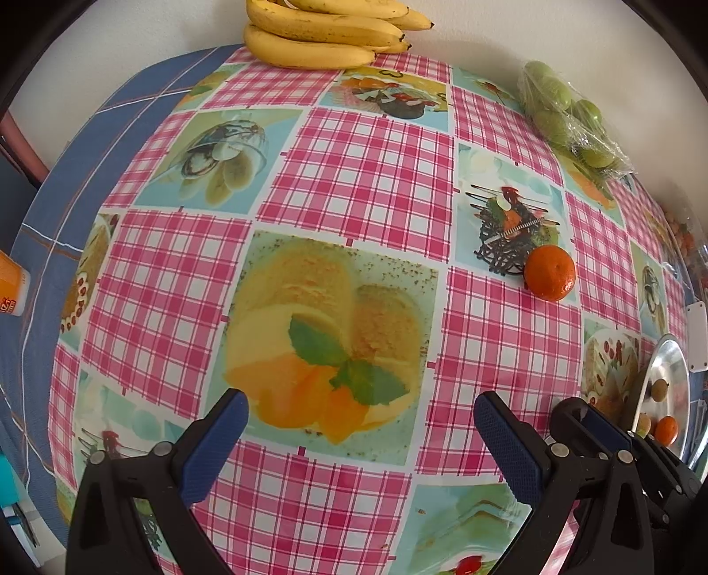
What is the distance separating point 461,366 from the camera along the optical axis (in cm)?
14.5

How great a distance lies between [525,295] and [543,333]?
0.03m

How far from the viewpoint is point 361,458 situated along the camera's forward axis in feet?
0.42

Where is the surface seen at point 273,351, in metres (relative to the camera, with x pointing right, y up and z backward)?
(-0.045, -0.021, -0.138)

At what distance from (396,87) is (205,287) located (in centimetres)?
25.6

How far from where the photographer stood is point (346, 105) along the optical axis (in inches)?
7.32

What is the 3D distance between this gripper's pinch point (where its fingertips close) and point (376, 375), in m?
0.01

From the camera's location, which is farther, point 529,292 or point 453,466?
point 529,292

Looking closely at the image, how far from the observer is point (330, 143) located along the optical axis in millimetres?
174

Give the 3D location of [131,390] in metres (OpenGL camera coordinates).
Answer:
(-0.143, -0.050, -0.121)

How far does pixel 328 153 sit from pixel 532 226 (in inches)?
6.50

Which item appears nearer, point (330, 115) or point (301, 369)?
point (301, 369)

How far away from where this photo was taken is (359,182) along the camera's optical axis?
16.7cm

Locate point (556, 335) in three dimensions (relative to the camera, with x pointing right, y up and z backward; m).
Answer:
(0.140, -0.017, -0.155)

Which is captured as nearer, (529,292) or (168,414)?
(168,414)

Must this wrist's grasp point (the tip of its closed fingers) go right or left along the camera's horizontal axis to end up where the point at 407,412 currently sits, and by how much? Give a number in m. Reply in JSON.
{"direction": "right", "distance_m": 0.026}

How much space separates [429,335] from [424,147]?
146mm

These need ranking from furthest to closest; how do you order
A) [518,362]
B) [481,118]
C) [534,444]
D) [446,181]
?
[481,118]
[446,181]
[518,362]
[534,444]

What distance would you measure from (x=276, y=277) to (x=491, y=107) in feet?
0.98

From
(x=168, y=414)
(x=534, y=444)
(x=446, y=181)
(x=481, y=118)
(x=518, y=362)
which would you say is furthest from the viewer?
(x=481, y=118)

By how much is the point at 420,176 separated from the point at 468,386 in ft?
0.47

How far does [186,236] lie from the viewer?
0.485 feet

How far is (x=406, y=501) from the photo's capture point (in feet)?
0.41

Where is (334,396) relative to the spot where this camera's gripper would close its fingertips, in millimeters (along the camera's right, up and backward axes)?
(-12, -9, -5)

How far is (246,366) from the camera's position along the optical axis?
5.30 inches

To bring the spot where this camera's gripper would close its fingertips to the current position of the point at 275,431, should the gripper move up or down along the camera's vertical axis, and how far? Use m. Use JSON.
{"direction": "down", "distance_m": 0.028}

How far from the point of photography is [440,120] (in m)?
0.19
